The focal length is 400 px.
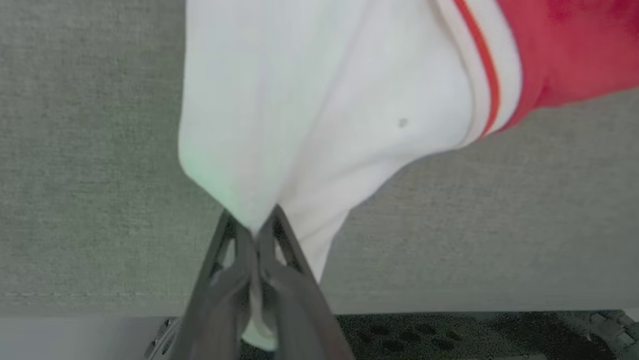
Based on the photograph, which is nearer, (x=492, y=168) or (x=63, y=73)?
(x=63, y=73)

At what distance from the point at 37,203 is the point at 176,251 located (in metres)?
0.057

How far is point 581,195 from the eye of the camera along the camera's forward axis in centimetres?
19.1

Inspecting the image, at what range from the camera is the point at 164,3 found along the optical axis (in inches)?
4.94

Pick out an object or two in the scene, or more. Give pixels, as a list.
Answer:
- garment [308,33]

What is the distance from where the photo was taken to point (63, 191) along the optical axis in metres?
0.142

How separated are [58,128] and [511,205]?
0.613ft

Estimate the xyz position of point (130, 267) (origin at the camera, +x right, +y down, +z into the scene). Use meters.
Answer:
(-0.079, 0.037, 0.159)

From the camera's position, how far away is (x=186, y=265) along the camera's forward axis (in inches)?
6.45

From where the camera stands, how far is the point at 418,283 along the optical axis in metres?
0.190

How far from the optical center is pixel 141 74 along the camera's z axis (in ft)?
0.444

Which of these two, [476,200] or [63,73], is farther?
[476,200]

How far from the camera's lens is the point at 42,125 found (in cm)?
13.1

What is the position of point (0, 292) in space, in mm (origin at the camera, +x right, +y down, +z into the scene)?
(-129, 47, 145)

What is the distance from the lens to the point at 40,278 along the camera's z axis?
0.491 feet

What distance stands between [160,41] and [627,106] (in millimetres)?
190

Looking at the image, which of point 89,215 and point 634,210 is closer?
point 89,215
